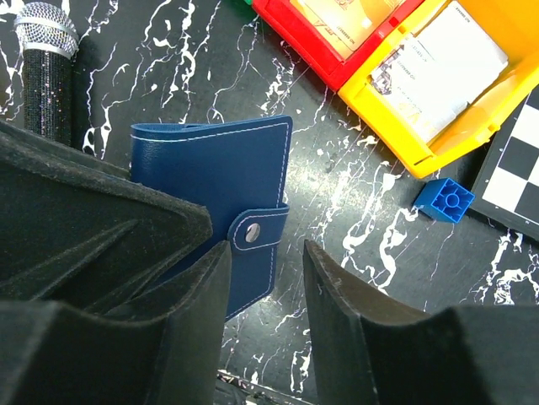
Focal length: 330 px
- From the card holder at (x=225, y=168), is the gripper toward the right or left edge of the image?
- right
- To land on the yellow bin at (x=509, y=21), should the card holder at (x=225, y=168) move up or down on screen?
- up
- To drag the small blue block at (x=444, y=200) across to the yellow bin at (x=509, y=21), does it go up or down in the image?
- up
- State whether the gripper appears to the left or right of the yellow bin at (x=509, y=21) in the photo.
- left
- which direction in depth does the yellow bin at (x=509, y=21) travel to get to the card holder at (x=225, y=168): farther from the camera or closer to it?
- closer
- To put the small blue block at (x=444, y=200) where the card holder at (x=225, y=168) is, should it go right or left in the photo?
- left
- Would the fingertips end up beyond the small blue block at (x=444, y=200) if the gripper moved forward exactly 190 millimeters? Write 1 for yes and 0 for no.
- 1
